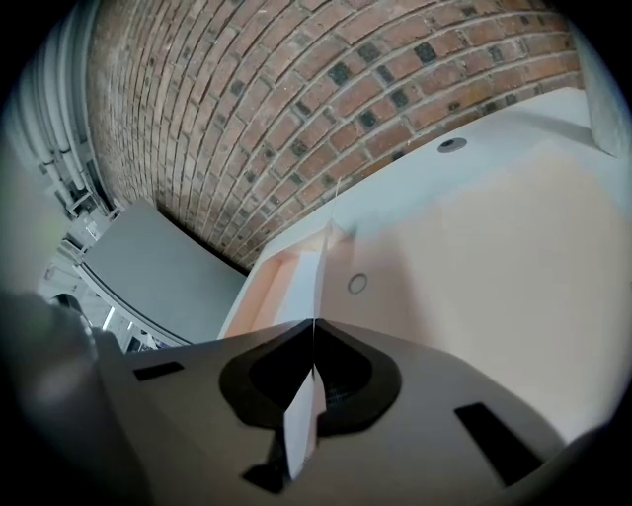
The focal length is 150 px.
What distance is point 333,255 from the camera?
254 mm

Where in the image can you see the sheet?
(314,281)

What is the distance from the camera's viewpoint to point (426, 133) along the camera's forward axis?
247 mm

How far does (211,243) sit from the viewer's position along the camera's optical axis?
2.772 ft

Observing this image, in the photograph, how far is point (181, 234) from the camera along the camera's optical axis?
685mm

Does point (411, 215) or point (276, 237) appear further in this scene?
point (276, 237)

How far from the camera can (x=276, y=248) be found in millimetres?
546

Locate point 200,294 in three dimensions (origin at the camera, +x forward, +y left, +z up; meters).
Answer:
(0.676, 0.628, -0.244)

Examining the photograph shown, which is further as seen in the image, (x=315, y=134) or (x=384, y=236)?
(x=315, y=134)

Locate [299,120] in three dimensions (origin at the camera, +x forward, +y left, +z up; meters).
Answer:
(0.293, 0.042, 0.309)

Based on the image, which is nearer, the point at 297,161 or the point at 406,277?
the point at 406,277

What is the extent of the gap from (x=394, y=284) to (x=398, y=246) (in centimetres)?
5.0

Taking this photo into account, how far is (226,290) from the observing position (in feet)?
2.591

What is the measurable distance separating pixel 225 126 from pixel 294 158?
0.233 m

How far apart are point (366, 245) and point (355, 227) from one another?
60 mm

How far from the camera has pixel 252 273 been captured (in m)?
0.579

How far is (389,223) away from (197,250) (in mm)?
958

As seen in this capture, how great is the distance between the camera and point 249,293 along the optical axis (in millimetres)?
280
